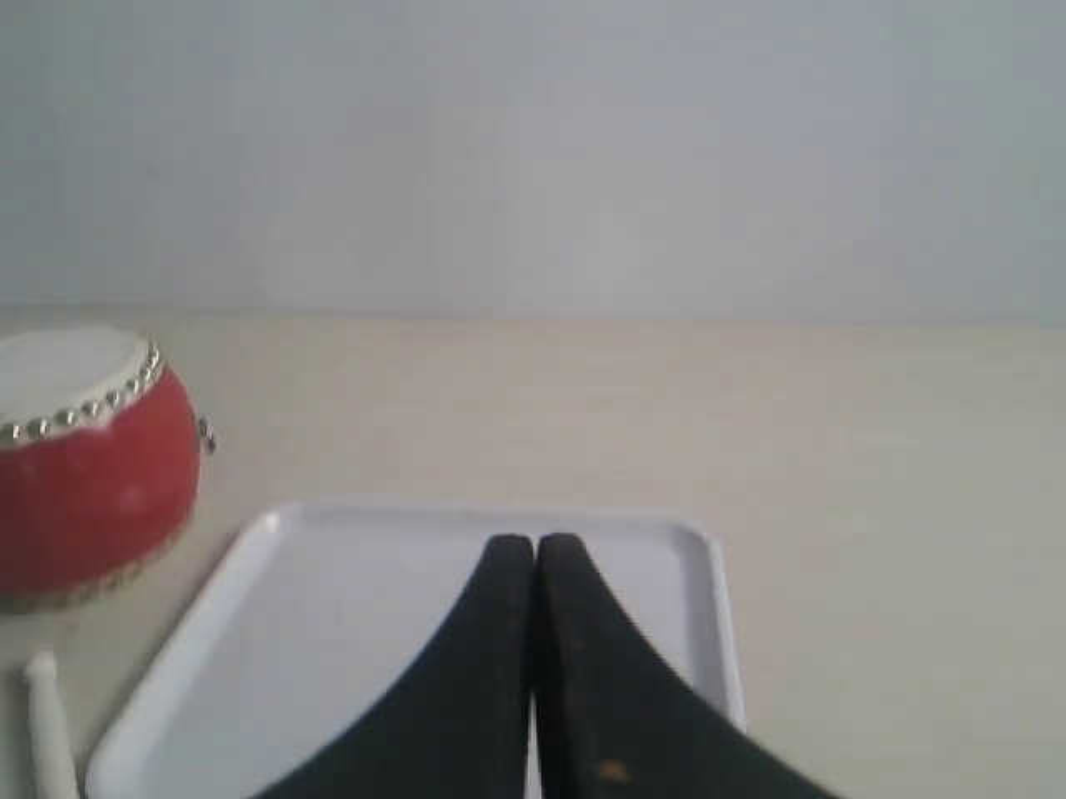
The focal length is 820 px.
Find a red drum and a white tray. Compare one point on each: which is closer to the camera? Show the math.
Red drum: pixel (84, 458), depth ≈ 39.5 cm
White tray: pixel (252, 568), depth ≈ 44.4 cm
Depths: 39.5 < 44.4
Answer: red drum
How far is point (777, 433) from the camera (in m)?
0.547
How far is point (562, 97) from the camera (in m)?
0.608
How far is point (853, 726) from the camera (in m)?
0.347
